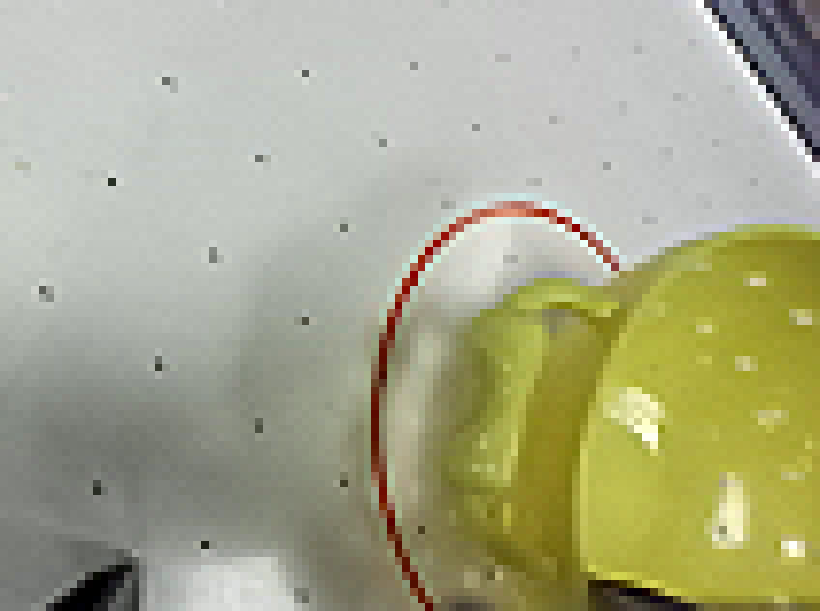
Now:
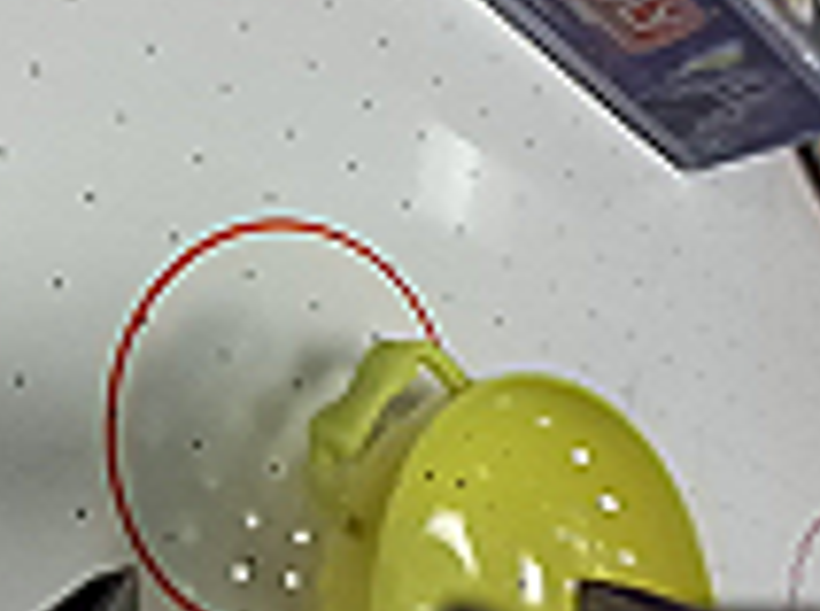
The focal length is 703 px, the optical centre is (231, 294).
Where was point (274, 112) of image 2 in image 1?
[544, 96]
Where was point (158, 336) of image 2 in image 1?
[427, 303]
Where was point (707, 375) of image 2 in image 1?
out of view
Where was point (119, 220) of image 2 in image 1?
[404, 172]
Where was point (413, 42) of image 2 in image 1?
[664, 57]
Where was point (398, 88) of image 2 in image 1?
[649, 100]
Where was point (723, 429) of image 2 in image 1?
out of view
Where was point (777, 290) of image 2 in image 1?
out of view
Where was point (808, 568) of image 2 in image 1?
out of view
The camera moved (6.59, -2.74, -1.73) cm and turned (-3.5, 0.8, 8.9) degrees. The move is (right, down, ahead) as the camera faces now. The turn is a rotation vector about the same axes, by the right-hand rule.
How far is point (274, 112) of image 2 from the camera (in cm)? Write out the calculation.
In image 1: (544, 96)
Lens distortion: small
With the camera's turn undone = (544, 96) rotated by (3.5, -0.8, -8.9) degrees = (501, 4)
Shift in x = 501 − 274 = 227 px
Pixels from centre = 501 − 231 = 270 px
Depth = (focal length × move right − pixels from centre × move ahead) / shift = (703 × 6.59 − 270 × (-1.73)) / 227 = (4632.77 − (-467.1)) / 227 = 5099.87 / 227 = 22.5 cm
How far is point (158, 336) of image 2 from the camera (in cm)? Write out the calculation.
In image 1: (427, 303)
Lens distortion: small
With the camera's turn undone = (427, 303) rotated by (3.5, -0.8, -8.9) degrees = (413, 231)
Shift in x = 413 − 158 = 255 px
Pixels from centre = 413 − 231 = 182 px
Depth = (focal length × move right − pixels from centre × move ahead) / shift = (703 × 6.59 − 182 × (-1.73)) / 255 = (4632.77 − (-314.86)) / 255 = 4947.63 / 255 = 19.4 cm
